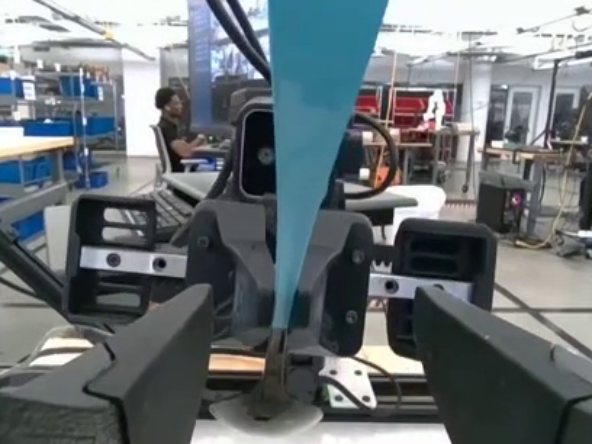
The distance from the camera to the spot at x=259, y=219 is 0.6 ft.
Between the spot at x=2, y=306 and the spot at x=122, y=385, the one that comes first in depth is the spot at x=122, y=385.
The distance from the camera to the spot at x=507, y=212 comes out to 14.8 ft.
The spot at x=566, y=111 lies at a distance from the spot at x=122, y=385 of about 20.0 ft.
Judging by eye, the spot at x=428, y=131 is 17.2 ft from the camera.
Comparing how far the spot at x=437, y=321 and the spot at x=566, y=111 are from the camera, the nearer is the spot at x=437, y=321.
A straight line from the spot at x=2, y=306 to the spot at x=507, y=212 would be 13.8 ft long.
